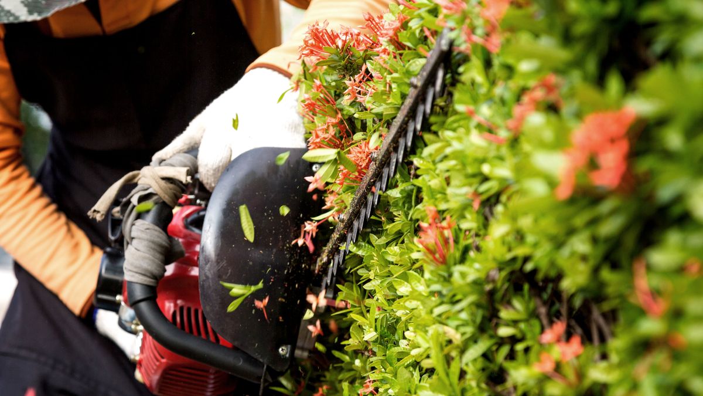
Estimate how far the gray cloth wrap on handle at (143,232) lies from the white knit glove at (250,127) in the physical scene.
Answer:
157 mm.
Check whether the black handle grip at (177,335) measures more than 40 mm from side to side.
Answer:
No.
